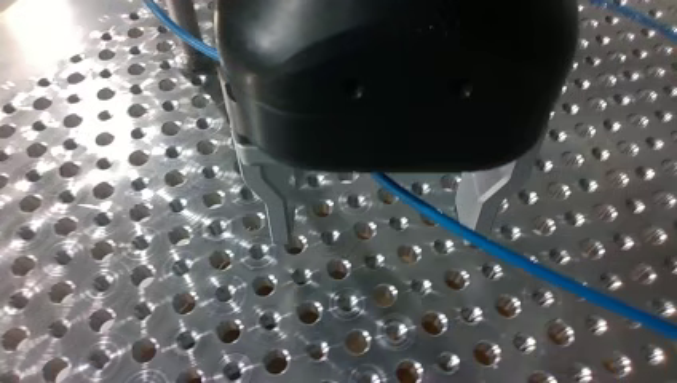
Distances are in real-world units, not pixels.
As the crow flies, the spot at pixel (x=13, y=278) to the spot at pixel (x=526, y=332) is 187 millimetres.
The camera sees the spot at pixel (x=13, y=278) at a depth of 179 millimetres.
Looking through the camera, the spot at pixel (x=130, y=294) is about 177 millimetres away.
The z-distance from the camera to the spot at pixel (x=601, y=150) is 219 millimetres.
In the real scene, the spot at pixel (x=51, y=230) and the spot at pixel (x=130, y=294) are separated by 45 millimetres, point to point.
